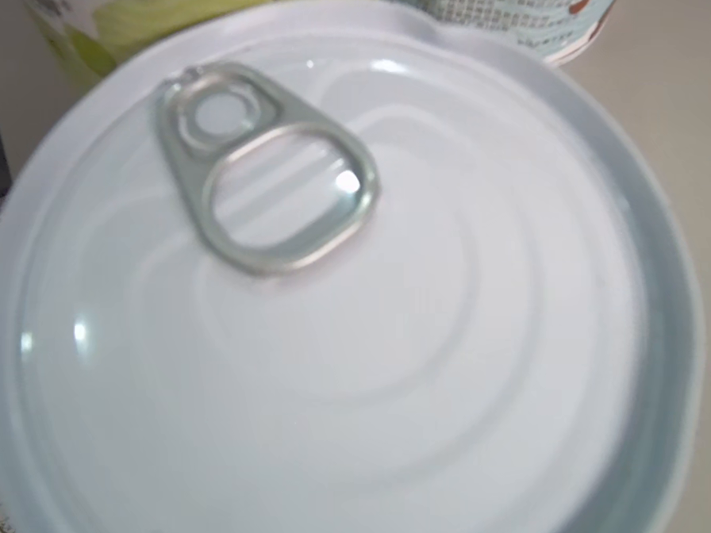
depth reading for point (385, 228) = 61 mm.
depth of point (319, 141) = 66 mm.
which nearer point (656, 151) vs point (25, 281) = Point (25, 281).
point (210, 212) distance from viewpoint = 59 mm.
